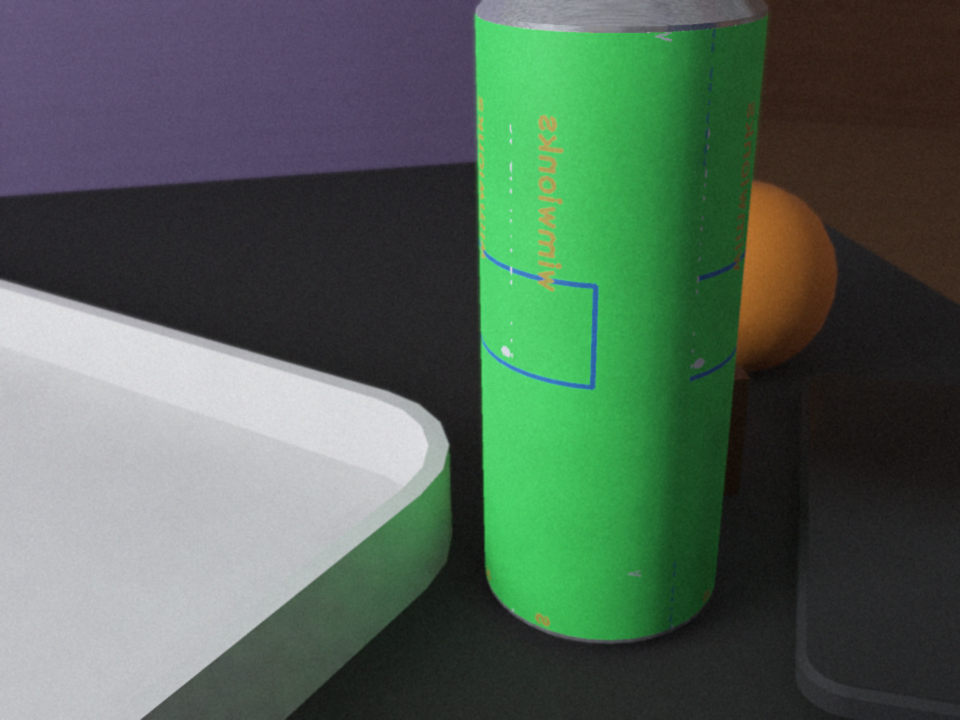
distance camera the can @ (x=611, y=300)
19.3 centimeters
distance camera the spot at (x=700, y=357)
20.3 centimeters
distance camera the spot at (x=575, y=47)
17.6 centimeters
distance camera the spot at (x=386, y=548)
23.2 centimeters
